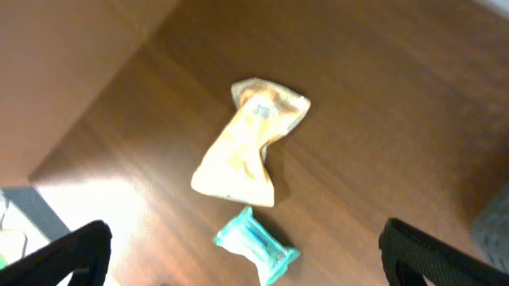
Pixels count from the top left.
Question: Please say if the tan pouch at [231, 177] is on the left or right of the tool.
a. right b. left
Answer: b

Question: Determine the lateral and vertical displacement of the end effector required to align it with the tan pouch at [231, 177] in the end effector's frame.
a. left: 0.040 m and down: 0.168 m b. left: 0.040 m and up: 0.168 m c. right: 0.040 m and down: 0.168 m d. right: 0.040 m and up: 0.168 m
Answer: a

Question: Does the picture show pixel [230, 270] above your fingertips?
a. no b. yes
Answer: a

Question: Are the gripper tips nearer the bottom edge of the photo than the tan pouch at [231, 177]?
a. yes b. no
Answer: a

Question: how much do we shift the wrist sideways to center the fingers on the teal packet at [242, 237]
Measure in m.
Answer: left: 0.019 m

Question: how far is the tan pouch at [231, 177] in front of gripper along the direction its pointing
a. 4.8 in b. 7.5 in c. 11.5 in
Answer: c

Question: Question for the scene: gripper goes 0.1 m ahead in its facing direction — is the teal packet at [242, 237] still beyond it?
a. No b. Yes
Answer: b

